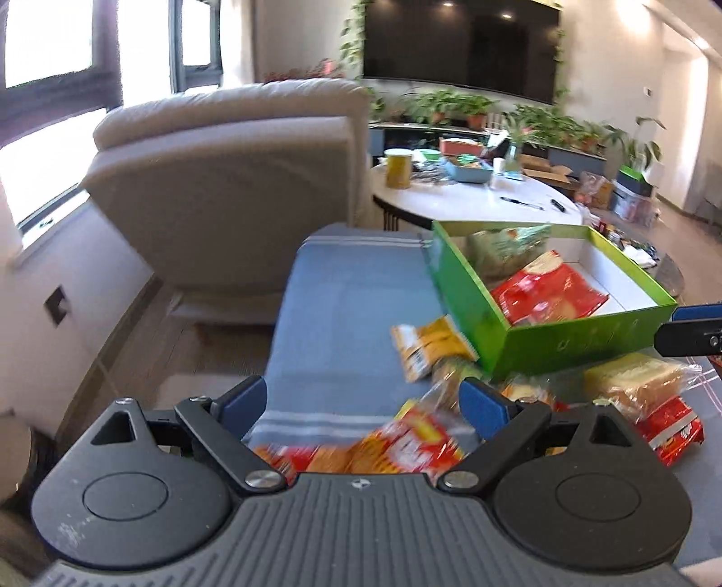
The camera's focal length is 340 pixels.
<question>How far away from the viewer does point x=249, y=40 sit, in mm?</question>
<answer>approximately 1638 mm</answer>
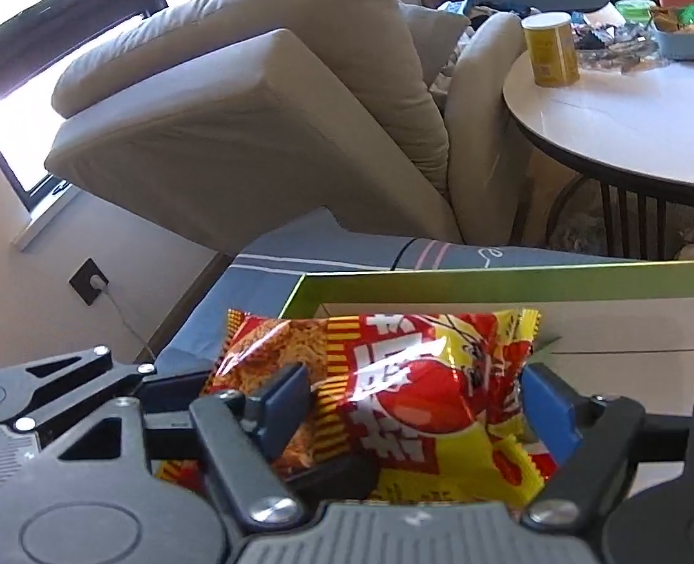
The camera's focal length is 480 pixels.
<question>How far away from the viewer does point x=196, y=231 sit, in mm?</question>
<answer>approximately 827 mm</answer>
